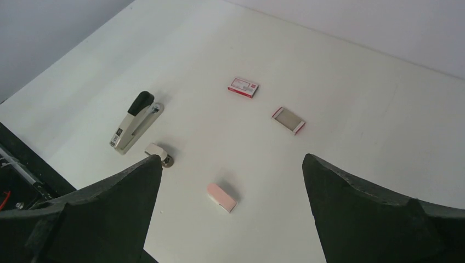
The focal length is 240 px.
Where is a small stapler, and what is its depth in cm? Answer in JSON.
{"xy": [146, 109], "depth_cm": 53.7}
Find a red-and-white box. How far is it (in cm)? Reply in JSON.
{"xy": [243, 87], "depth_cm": 58.6}
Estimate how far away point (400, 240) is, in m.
0.06
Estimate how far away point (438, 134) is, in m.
0.49
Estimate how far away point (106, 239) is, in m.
0.08
